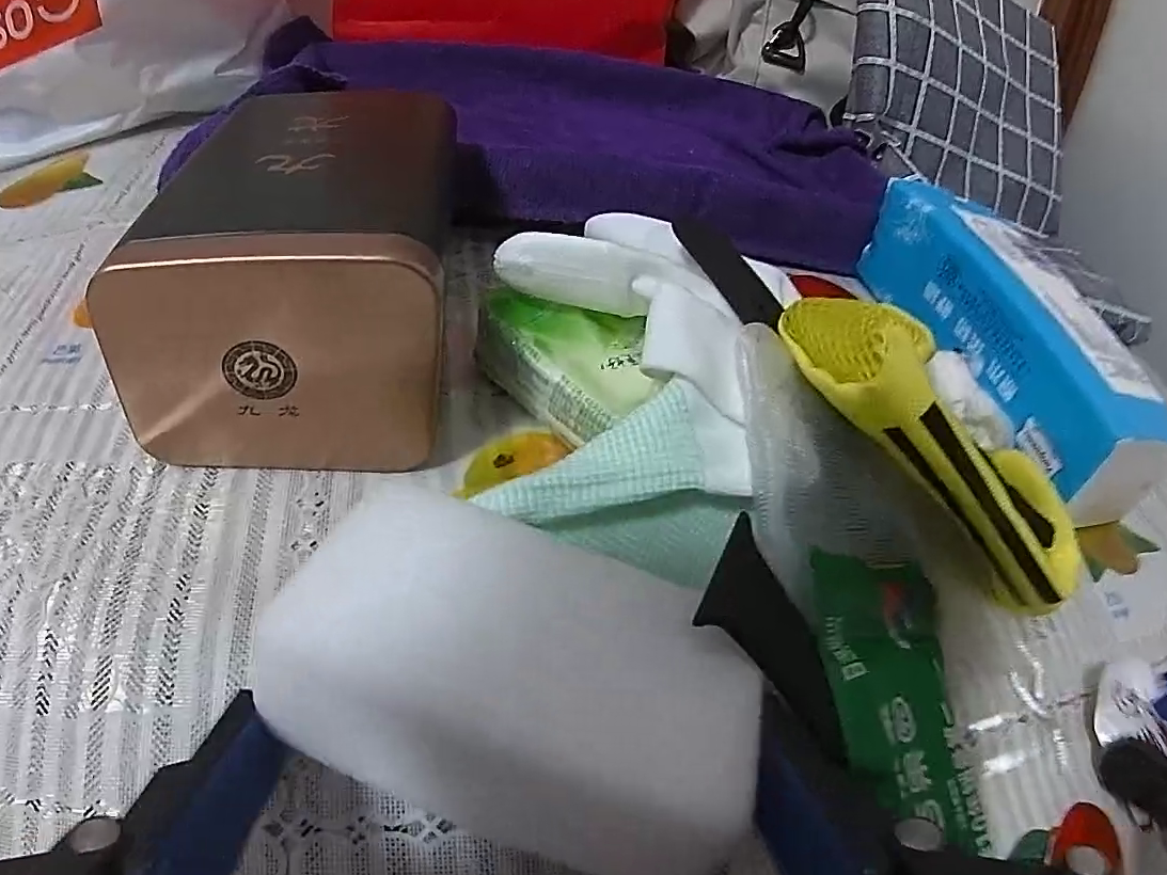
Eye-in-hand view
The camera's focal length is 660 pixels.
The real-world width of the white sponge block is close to 5.0 centimetres.
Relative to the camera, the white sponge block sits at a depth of 9.2 centimetres.
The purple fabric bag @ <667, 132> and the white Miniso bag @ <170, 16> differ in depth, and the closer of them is the white Miniso bag.
